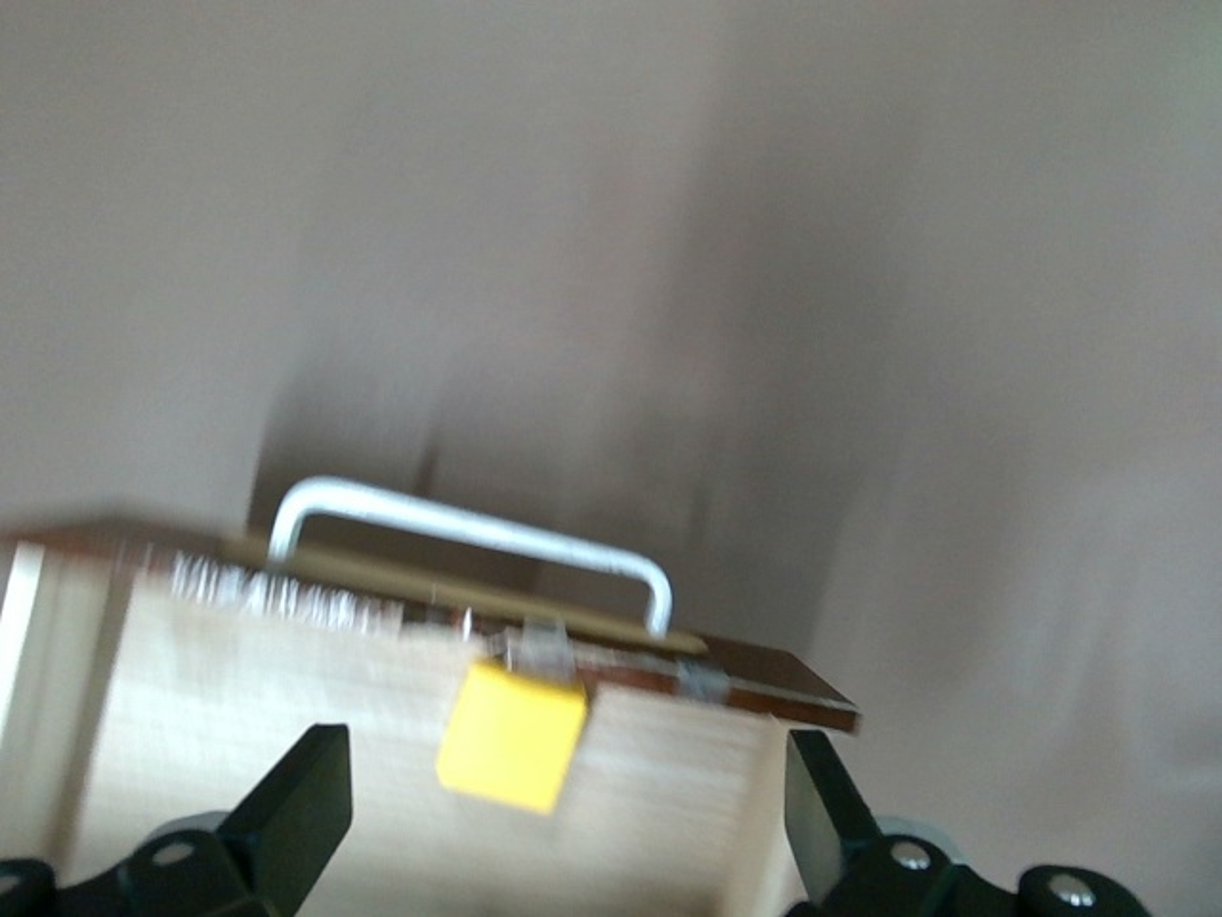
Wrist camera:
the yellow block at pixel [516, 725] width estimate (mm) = 52
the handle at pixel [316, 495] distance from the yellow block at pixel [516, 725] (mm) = 129
